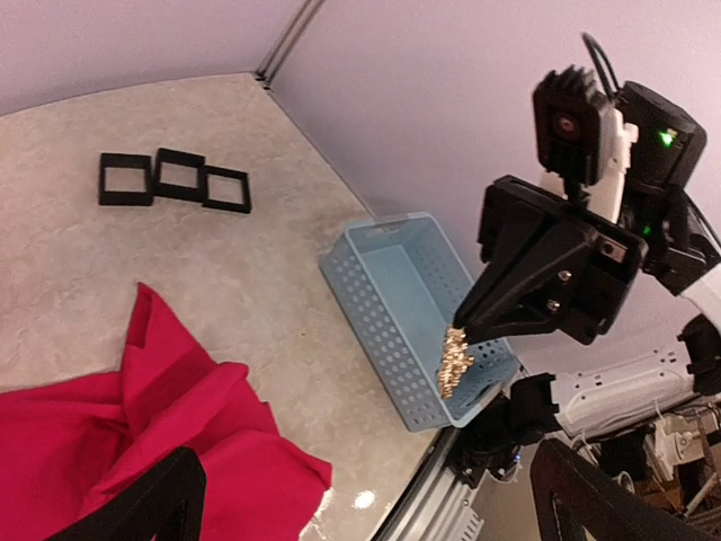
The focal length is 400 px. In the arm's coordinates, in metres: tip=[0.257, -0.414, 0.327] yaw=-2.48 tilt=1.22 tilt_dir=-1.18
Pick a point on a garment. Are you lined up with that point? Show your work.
Garment: at (79, 438)
Where the gripper would land if lowered straight down: (164, 502)
Error right in the picture ≈ -0.091 m
Error up in the picture ≈ 0.035 m
Picture right, in the arm's axes = (cos(yaw), sin(yaw)) = (cos(-2.48), sin(-2.48)) = (-0.789, -0.614)
Picture up, in the arm's axes = (-sin(yaw), cos(yaw)) = (0.614, -0.789)
Move = error right × picture right + error up × picture up = -0.091 × (-0.789, -0.614) + 0.035 × (0.614, -0.789) = (0.093, 0.028) m
Goal = tip + move = (0.257, -0.414) + (0.093, 0.028) = (0.350, -0.386) m
Length of the move = √(0.093² + 0.028²) = 0.097 m
Lined up (within 0.02 m)? 0.097 ≥ 0.02, so no
